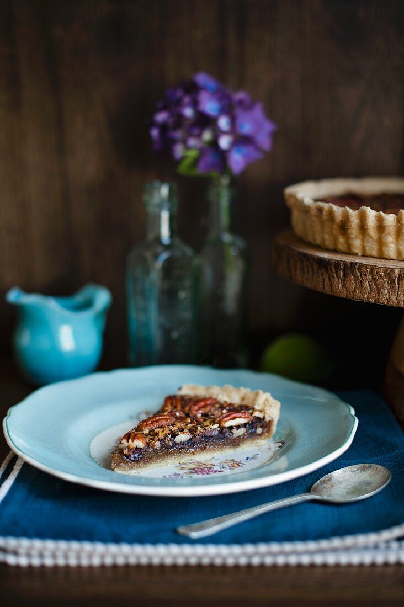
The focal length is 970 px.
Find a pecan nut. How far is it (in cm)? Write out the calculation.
Pixel: (155, 422)
Edges: (136, 427), (174, 418)
Apparent span = √((174 - 136)² + (427 - 418)²) = 39 px
Real span ≈ 2.6 cm
Depth = focal length × real span / apparent span = 970 × 2.6 / 39 = 64.7 cm
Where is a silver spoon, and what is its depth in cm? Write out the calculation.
Pixel: (320, 491)
Edges: (180, 533), (389, 473)
Apparent span = √((389 - 180)² + (533 - 473)²) = 217 px
Real span ≈ 12.9 cm
Depth = focal length × real span / apparent span = 970 × 12.9 / 217 = 57.7 cm
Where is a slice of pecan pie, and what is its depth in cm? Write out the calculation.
Pixel: (198, 425)
Edges: (114, 453), (278, 402)
Apparent span = √((278 - 114)² + (453 - 402)²) = 172 px
Real span ≈ 11.3 cm
Depth = focal length × real span / apparent span = 970 × 11.3 / 172 = 63.7 cm
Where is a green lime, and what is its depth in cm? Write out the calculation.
Pixel: (297, 358)
Edges: (264, 351), (333, 366)
Apparent span = √((333 - 264)² + (366 - 351)²) = 71 px
Real span ≈ 5.7 cm
Depth = focal length × real span / apparent span = 970 × 5.7 / 71 = 77.9 cm
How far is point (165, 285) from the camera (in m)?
0.783
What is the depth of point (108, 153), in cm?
81.1
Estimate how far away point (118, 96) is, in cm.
79.8
